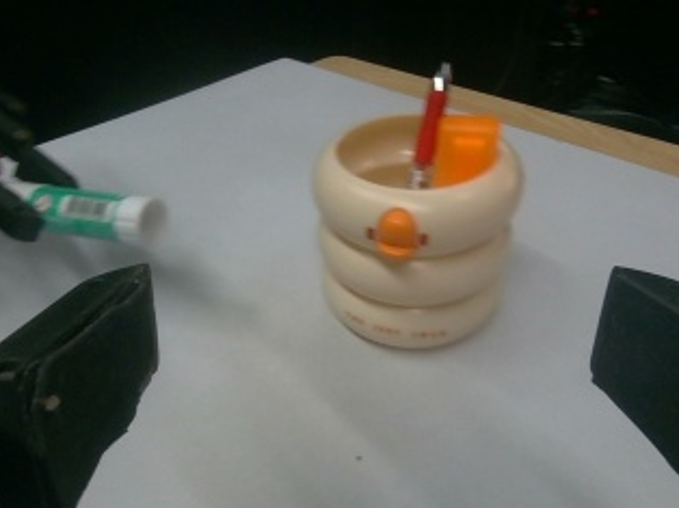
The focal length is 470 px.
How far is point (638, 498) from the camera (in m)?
0.192
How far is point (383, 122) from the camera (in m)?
0.260
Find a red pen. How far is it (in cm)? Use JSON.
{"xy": [435, 100], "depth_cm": 24.3}
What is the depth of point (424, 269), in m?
0.213
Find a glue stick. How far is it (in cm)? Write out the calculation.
Position in the image: (98, 215)
Endpoints: (32, 206), (163, 223)
Span in pixels = √((163 − 32)² + (223 − 206)²) = 132 px
True span ≈ 6.9 cm
Depth = focal length × true span ÷ span in pixels = 470 × 6.9 ÷ 132 = 24.6 cm
